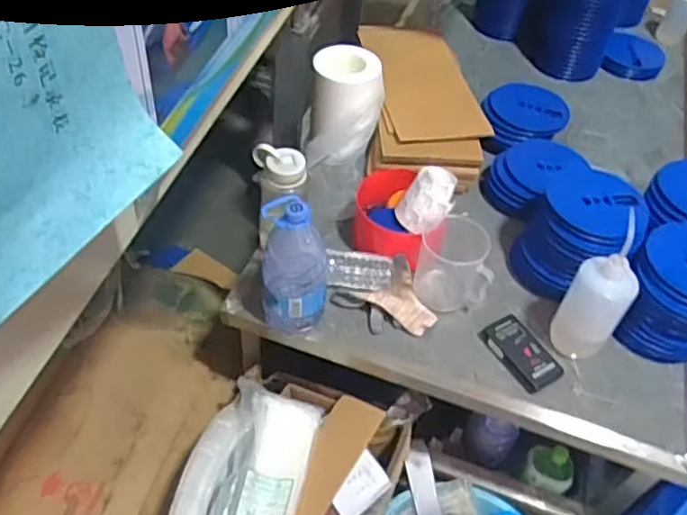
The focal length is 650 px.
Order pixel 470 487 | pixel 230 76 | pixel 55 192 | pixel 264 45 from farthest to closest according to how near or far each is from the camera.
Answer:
pixel 470 487
pixel 264 45
pixel 230 76
pixel 55 192

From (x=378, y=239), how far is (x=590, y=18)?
80.8 centimetres

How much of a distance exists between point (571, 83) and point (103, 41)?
1388 millimetres

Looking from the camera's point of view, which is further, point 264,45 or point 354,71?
point 354,71

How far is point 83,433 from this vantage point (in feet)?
3.795

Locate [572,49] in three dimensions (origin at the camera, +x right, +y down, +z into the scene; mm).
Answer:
(547, -499, 1561)

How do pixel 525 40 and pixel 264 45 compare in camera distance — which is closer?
pixel 264 45

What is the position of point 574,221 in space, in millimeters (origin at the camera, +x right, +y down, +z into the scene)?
(367, -58, 1033)

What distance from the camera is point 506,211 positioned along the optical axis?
1.246 m

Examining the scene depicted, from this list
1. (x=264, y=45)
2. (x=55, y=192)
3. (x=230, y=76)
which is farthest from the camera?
(x=264, y=45)

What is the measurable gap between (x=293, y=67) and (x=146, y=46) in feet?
3.098

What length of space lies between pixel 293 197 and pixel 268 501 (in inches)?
18.58

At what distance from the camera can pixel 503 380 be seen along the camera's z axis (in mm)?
1024

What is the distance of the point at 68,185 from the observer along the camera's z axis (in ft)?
1.491

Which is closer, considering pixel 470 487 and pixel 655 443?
pixel 655 443

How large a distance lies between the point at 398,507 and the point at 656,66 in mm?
1196

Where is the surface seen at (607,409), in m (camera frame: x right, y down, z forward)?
(0.405, 0.233, 1.001)

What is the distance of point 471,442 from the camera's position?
4.416 feet

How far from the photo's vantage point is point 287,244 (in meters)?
0.962

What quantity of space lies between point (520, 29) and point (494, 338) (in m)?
0.947

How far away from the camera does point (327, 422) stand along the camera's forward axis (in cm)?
114.0

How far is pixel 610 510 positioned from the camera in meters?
1.215

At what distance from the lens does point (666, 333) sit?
1.043 m
